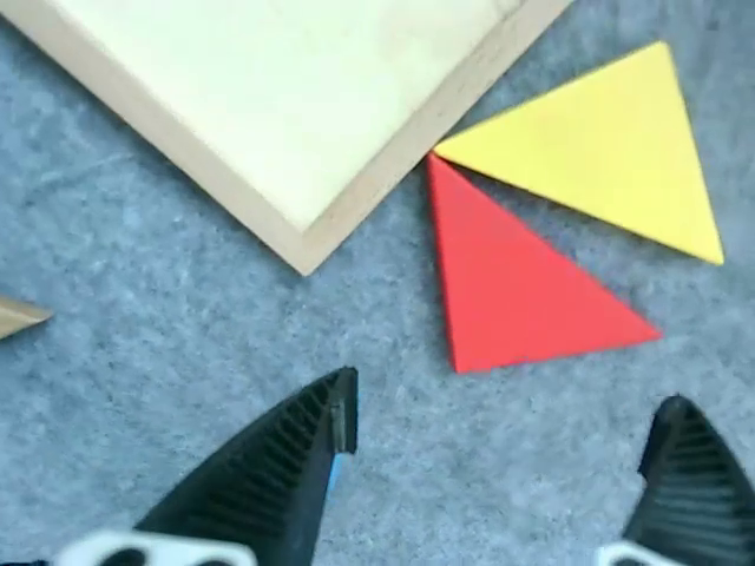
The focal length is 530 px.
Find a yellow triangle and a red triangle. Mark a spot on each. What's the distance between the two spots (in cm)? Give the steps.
Yellow triangle: at (602, 146), depth ~ 15.1 cm
Red triangle: at (520, 303), depth ~ 16.2 cm
Offset in the image plane ~ 4.9 cm
Depth offset = 16.2 - 15.1 = 1.1 cm
Straight-line distance = sqrt(offset in the image plane**2 + depth offset**2) = sqrt(4.9**2 + 1.1**2) = 5.0 cm
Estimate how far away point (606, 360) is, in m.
0.181
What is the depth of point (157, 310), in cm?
16.4
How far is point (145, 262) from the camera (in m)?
0.160
